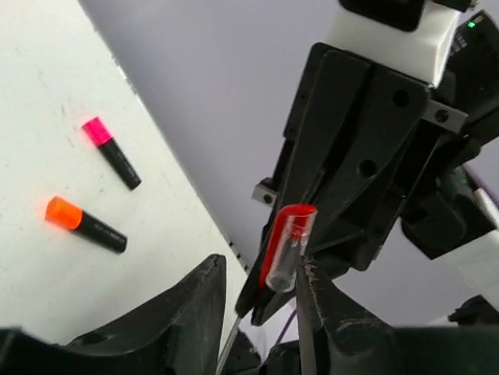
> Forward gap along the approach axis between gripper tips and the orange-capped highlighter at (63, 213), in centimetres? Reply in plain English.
Only counting the approach direction, the orange-capped highlighter at (63, 213) is forward of the fingertip plane by 20.3 centimetres.
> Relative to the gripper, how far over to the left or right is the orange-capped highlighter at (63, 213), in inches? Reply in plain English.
For the fingers to line up with the orange-capped highlighter at (63, 213), the hand should shift 8.9 inches to the left.
